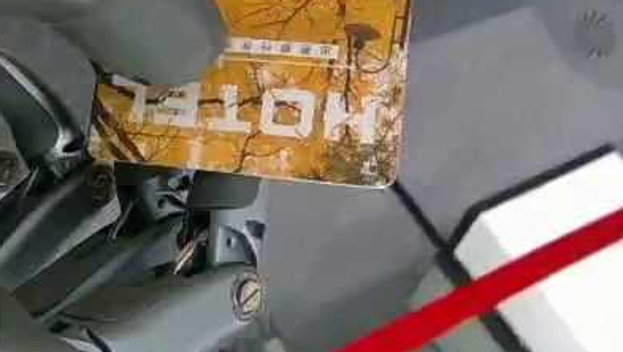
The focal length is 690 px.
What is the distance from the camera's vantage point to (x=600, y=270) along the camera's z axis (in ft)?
12.124

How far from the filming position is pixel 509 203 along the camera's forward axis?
3.652 m

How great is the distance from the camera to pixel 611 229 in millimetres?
1160

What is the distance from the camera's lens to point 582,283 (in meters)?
3.642

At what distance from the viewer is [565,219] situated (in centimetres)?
366.1

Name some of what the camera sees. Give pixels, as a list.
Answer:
- red barrier belt [422, 333]
